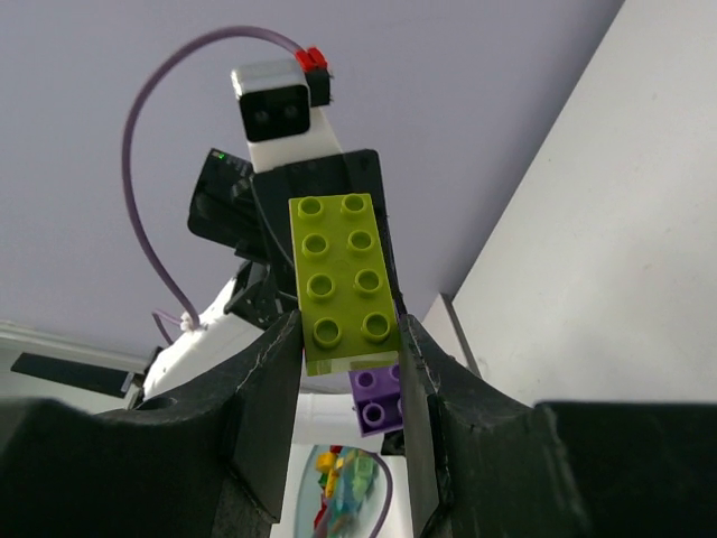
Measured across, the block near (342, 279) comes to 1.2 inches.
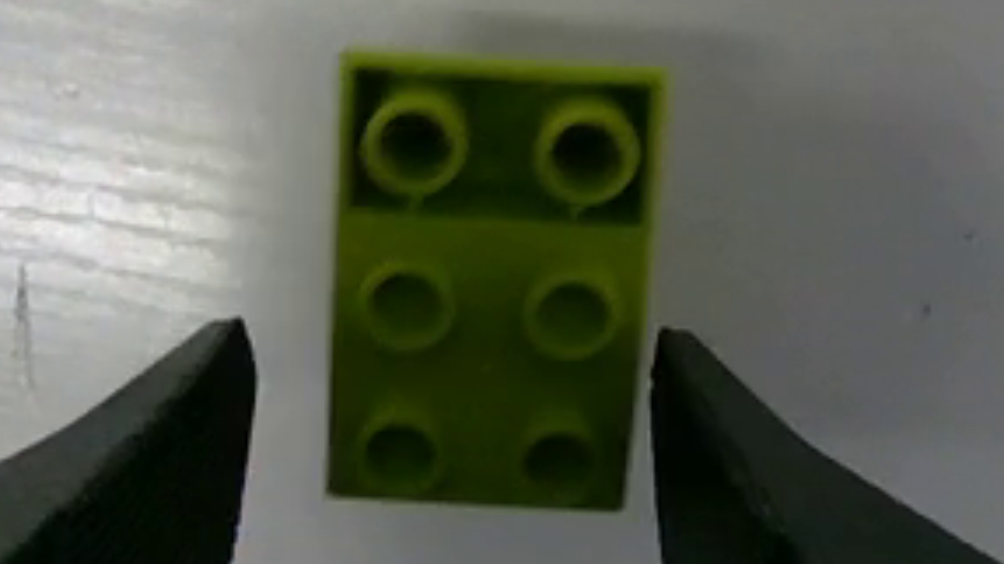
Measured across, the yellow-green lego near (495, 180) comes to 1.2 inches.
